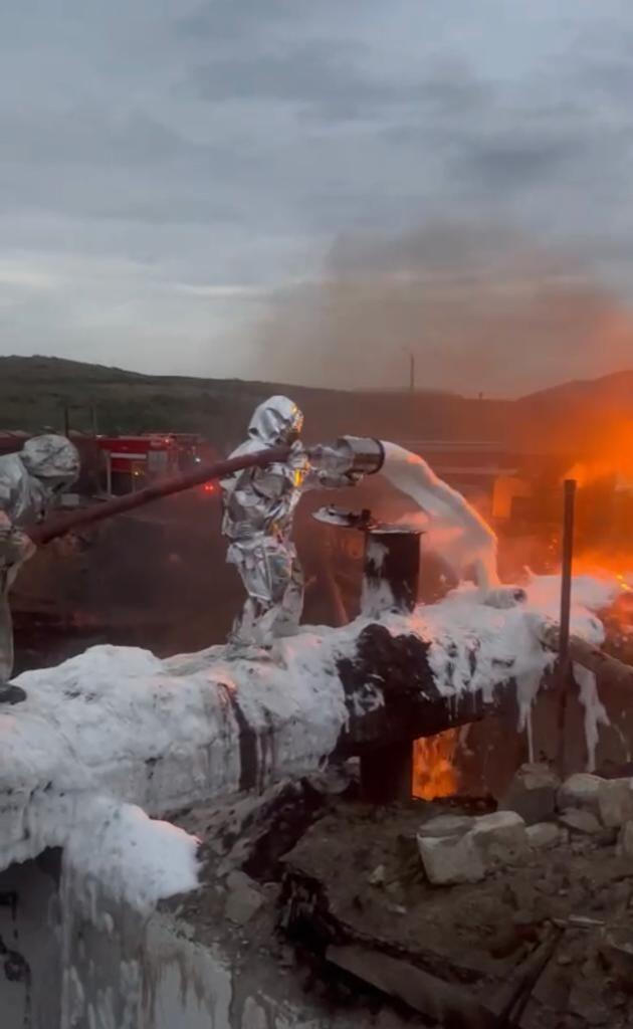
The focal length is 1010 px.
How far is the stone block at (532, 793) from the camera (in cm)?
453.5
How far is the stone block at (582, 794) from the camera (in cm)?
450.8
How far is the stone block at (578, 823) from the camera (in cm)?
431.6
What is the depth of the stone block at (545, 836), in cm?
420.7
